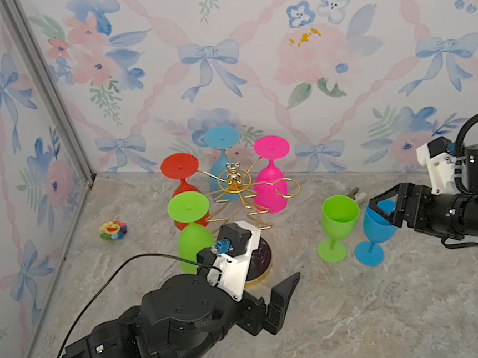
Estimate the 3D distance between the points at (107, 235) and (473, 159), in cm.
87.2
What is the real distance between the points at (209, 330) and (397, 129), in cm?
93.4
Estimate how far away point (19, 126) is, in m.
0.923
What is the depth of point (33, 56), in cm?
94.1
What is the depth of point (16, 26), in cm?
88.4
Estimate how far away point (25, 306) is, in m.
0.956
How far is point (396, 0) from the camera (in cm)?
89.0
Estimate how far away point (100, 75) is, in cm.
101.8
